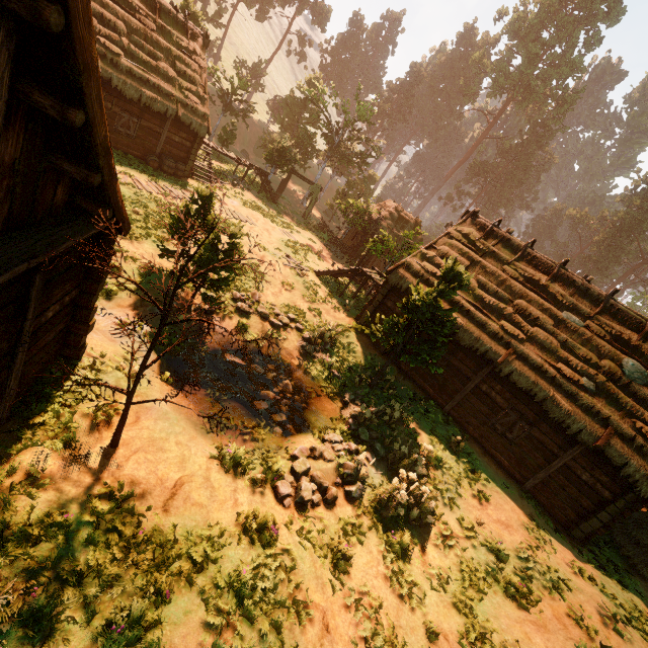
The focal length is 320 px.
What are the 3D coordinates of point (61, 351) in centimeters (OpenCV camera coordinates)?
(-594, 63, 733)

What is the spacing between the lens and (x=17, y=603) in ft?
14.0

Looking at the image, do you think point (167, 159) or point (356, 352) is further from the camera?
point (167, 159)

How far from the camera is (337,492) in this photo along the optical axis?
8688mm

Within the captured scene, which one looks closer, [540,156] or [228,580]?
[228,580]

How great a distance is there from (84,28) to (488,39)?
79876mm

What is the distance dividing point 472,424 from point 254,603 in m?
11.3

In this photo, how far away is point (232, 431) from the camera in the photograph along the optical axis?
9227 millimetres

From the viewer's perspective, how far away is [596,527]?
11336 millimetres

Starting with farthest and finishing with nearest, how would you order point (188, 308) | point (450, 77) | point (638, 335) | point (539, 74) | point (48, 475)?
point (450, 77) > point (539, 74) > point (638, 335) > point (188, 308) > point (48, 475)

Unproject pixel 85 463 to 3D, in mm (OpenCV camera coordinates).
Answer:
(-4614, 2694, 6270)

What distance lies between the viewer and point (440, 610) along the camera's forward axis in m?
7.51

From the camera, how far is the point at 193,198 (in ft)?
34.9

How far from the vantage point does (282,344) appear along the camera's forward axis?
1388 centimetres

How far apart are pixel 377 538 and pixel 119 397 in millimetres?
7373

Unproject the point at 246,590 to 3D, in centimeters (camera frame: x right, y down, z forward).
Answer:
(-130, 448, 544)

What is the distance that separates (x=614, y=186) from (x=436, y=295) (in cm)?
10089

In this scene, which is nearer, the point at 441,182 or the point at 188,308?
the point at 188,308

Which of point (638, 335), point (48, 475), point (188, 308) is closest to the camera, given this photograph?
point (48, 475)

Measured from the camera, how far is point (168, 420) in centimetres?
787

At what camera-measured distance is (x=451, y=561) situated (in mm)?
8836

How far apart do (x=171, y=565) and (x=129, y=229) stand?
261 inches

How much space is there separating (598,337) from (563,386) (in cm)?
315
